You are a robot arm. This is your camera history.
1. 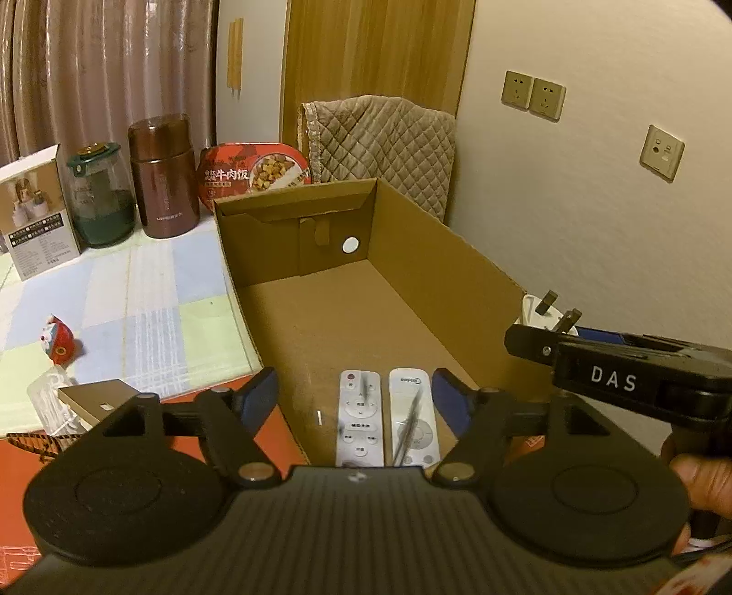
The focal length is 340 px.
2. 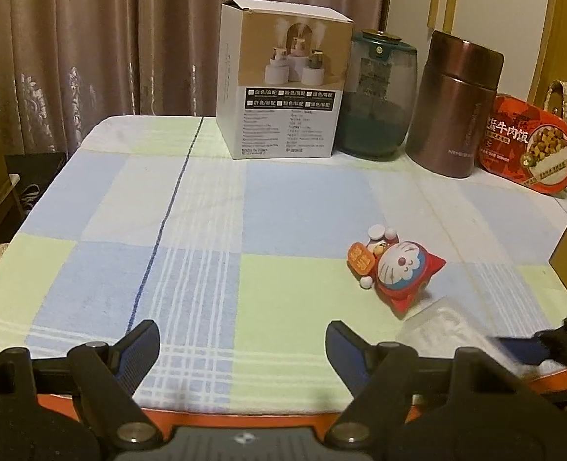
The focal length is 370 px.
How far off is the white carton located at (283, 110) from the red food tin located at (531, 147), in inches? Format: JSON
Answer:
{"value_in": 16.3}
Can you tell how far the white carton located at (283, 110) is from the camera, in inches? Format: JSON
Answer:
{"value_in": 16.4}
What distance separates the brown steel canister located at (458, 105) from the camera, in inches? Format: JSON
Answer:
{"value_in": 17.2}
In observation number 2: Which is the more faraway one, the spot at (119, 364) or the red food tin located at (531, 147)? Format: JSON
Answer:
{"value": "red food tin located at (531, 147)"}
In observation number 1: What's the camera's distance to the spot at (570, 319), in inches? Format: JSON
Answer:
{"value_in": 6.6}
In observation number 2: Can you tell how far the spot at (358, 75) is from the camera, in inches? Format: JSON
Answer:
{"value_in": 16.6}
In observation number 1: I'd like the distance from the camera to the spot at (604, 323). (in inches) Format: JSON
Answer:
{"value_in": 25.5}
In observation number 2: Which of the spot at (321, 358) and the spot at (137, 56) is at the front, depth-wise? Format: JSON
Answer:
{"value": "spot at (321, 358)"}
